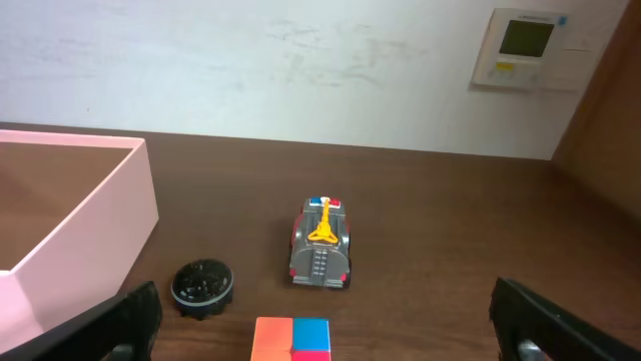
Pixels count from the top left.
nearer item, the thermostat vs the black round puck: the black round puck
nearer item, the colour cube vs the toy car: the colour cube
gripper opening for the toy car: 48 millimeters
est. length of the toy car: 83 millimeters
